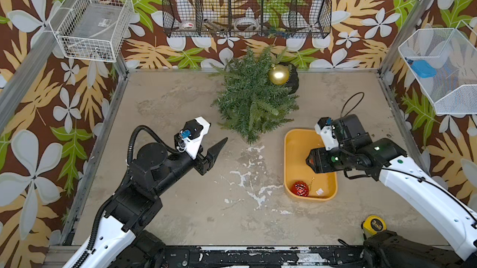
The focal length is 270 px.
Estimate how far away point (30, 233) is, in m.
0.706
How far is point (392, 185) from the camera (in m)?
0.531
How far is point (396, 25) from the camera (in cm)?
108.8
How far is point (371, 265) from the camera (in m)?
0.666
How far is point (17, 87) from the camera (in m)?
0.625
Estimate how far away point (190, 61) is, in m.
1.243
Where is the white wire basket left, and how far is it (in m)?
(92, 23), 0.870 m
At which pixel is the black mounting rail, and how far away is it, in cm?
(339, 260), 75.7 cm
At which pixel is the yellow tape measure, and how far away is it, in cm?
(372, 224), 80.2 cm
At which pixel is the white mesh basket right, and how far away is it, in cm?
(470, 79), 79.2 cm
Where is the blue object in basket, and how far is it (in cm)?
(421, 67), 87.7 cm
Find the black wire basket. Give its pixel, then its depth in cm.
(282, 7), 99.1 cm
